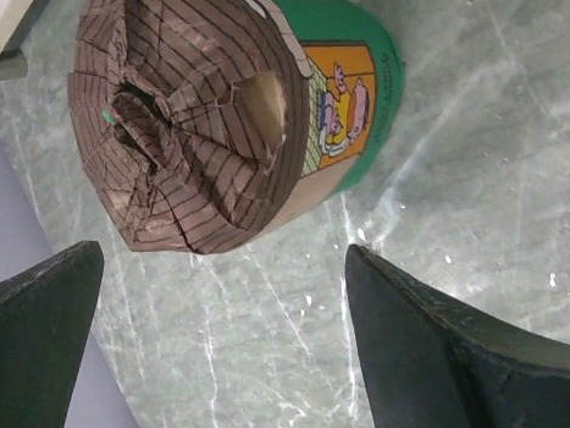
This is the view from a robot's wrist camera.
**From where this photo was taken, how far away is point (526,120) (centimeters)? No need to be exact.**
22 centimeters

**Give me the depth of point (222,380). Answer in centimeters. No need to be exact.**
42 centimeters

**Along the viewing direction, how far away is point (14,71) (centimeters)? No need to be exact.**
40 centimeters

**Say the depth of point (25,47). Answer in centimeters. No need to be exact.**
40 centimeters

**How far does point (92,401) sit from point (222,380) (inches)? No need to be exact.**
8 inches

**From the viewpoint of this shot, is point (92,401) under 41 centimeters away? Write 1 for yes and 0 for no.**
0

